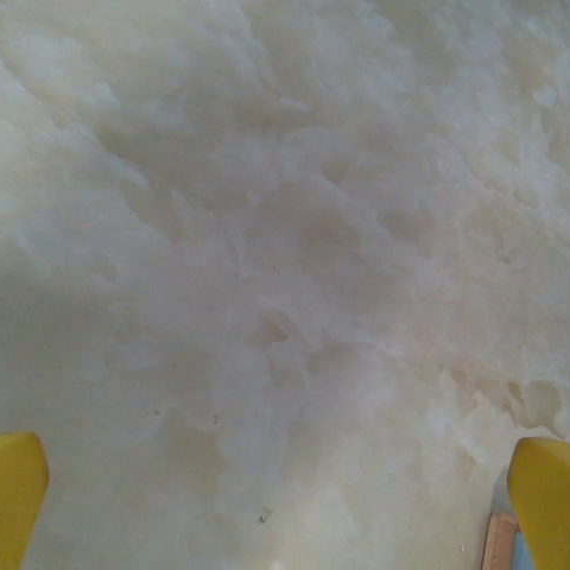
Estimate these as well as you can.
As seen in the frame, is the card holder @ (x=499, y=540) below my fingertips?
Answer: Yes.
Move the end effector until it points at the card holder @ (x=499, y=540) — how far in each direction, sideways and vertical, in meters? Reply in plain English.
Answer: 0.099 metres to the right and 0.118 metres down in the gripper's own frame.
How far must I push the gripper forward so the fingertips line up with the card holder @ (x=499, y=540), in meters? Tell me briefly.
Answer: Roughly 0.067 metres.
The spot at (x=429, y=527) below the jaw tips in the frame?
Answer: Yes.
